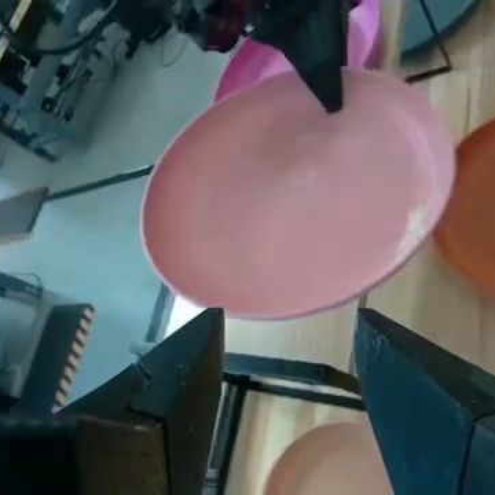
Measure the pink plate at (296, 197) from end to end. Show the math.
Actual span ≈ 19.5 cm
Edge pixels: (154, 266), (443, 121)
Apparent span = √((443 - 154)² + (266 - 121)²) = 323 px
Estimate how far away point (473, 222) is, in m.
0.43
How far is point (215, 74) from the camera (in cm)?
269.9
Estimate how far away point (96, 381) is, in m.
2.16
